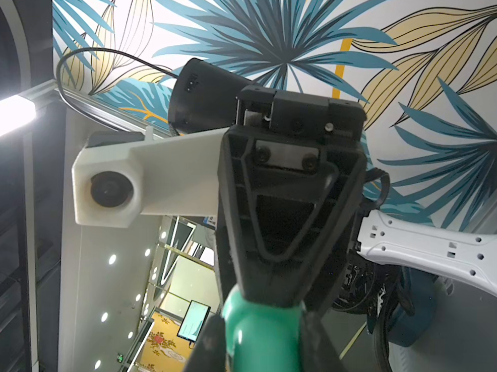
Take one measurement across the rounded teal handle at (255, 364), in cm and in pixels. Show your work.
Real size ≈ 1.6 cm
Edge pixels: (230, 365), (300, 364)
Apparent size = √((300 − 230)² + (365 − 364)²) = 70 px
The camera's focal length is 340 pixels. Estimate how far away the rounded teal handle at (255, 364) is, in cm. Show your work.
Depth = focal length × real size ÷ apparent size = 340 × 1.6 ÷ 70 = 7.8 cm
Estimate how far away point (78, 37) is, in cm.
68.9
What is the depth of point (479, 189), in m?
0.652
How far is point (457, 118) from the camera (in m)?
0.603
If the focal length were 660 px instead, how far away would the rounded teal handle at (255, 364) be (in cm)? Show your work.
Depth = focal length × real size ÷ apparent size = 660 × 1.6 ÷ 70 = 15.1 cm
